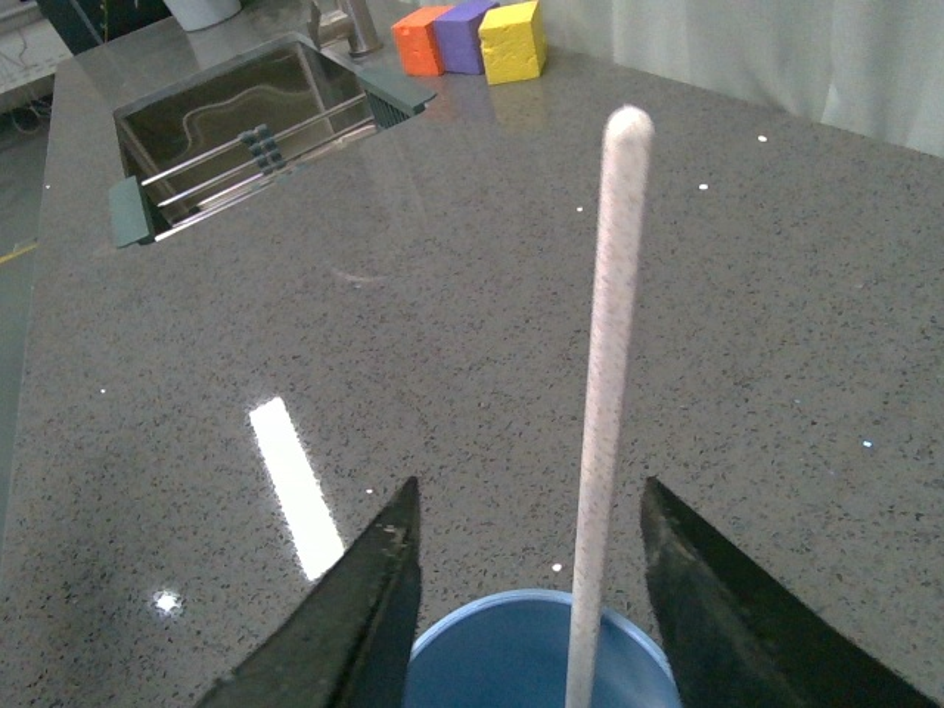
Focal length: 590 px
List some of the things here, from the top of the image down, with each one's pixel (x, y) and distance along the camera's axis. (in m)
1. purple block: [456, 30]; 0.674 m
2. orange block: [413, 36]; 0.711 m
3. yellow block: [512, 37]; 0.628 m
4. white stick: [627, 137]; 0.072 m

